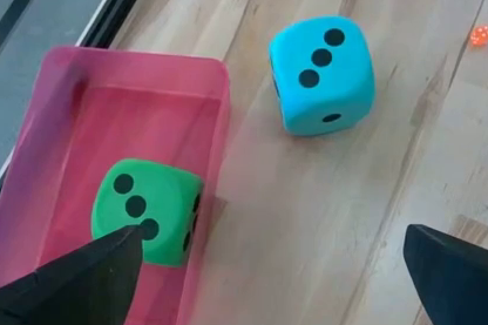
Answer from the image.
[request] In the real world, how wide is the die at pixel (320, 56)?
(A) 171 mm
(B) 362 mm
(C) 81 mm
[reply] C
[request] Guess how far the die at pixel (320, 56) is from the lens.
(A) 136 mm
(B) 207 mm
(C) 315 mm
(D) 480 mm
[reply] C
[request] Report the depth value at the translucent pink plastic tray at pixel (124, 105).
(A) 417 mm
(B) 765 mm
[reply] A
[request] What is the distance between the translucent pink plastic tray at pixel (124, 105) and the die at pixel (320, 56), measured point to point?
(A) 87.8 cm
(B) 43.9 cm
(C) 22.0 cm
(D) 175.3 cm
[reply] C
